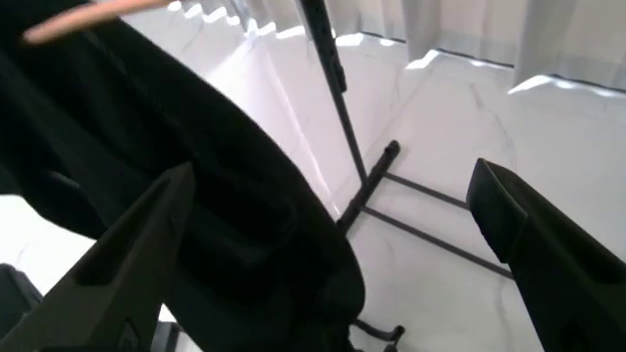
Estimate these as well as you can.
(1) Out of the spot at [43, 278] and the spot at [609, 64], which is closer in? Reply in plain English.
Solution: When the spot at [43, 278] and the spot at [609, 64] are compared by distance to the camera, the closer is the spot at [609, 64].
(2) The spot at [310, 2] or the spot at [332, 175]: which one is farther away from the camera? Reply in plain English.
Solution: Depth comparison of the spot at [310, 2] and the spot at [332, 175]: the farther is the spot at [332, 175].
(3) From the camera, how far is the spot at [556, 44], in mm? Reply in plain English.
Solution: The spot at [556, 44] lies at roughly 1160 millimeters from the camera.
